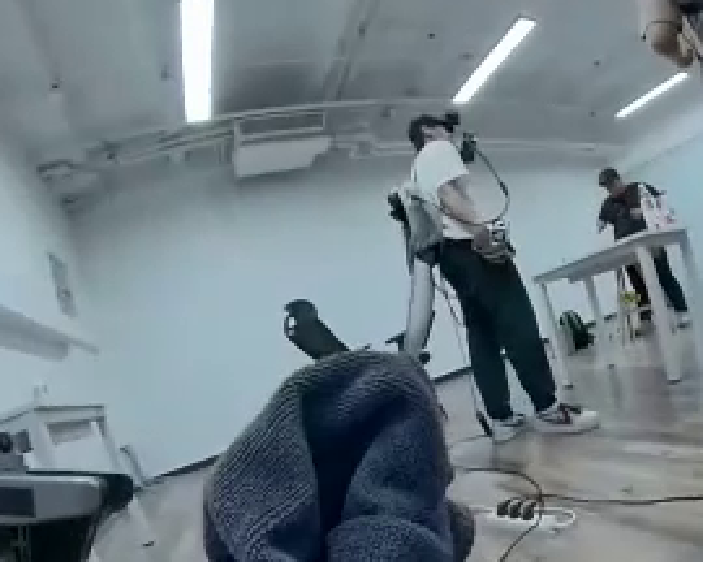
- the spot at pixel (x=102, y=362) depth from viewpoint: 334 cm
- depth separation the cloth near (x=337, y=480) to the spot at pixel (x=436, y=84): 400 cm
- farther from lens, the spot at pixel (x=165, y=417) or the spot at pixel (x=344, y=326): the spot at pixel (x=344, y=326)
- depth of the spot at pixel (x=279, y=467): 9 cm
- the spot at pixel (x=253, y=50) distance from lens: 310 cm
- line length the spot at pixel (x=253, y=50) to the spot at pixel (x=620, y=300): 386 cm
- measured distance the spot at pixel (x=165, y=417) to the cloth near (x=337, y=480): 384 cm
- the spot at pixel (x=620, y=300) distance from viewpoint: 341 cm
